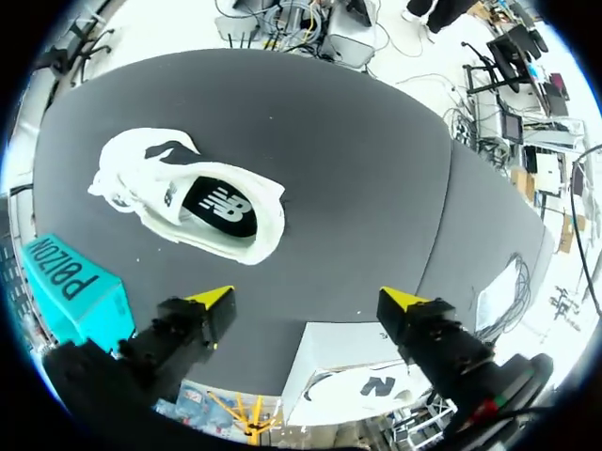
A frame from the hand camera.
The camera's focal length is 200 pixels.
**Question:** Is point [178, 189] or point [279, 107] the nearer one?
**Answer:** Point [178, 189].

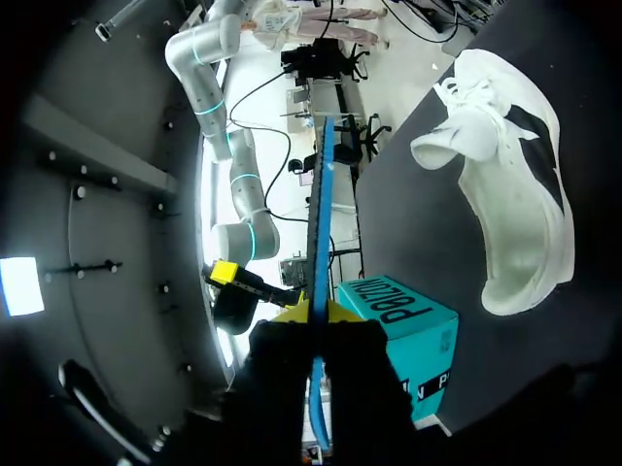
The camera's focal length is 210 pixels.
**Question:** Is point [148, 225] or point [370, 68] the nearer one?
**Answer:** Point [370, 68].

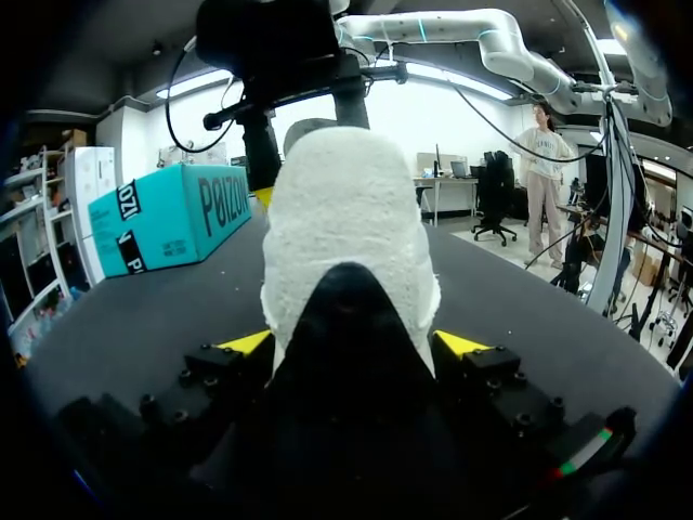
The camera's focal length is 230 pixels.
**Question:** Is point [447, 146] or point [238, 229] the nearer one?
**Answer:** Point [238, 229].

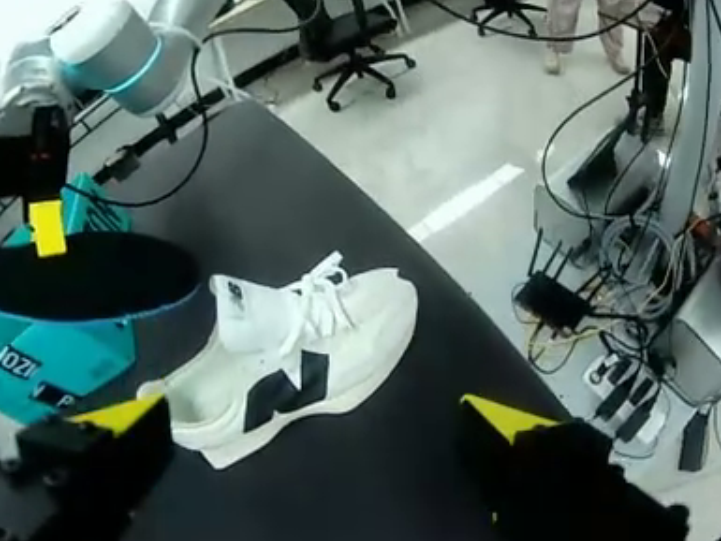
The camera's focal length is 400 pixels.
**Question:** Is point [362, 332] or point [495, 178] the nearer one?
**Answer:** Point [362, 332].

